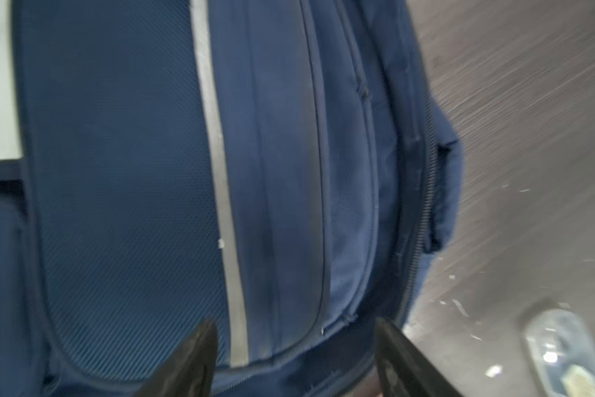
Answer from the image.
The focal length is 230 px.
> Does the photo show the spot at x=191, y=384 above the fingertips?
No.
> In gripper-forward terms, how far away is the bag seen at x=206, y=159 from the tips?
Depth-wise, along the approach, the bag seen at x=206, y=159 lies in front of the fingers by 6.1cm.
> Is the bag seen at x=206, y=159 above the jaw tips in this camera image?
Yes.
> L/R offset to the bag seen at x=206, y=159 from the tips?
Lining my fingers up with the bag seen at x=206, y=159 takes a sideways move of 4.4cm to the left.
